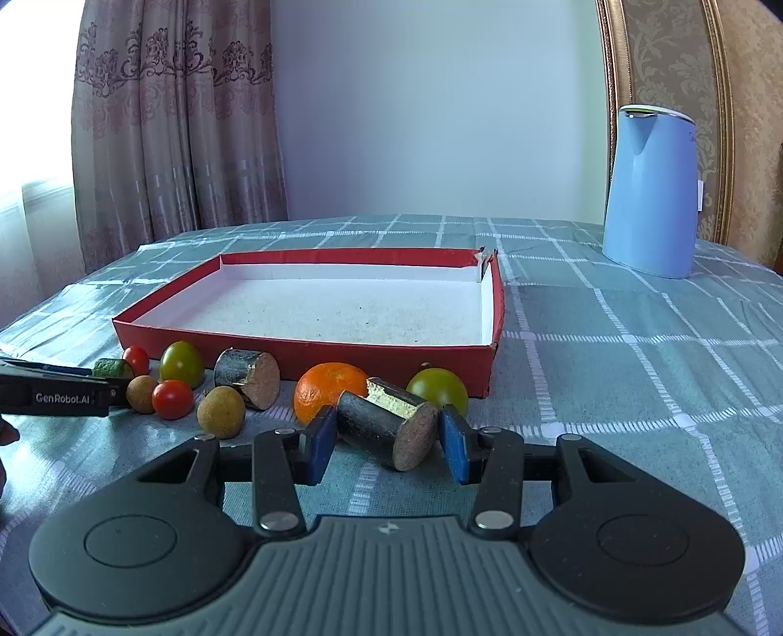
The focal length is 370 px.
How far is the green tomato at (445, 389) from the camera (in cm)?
18.2
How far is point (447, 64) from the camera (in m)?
0.953
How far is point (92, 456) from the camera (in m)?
0.158
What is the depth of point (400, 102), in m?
1.080
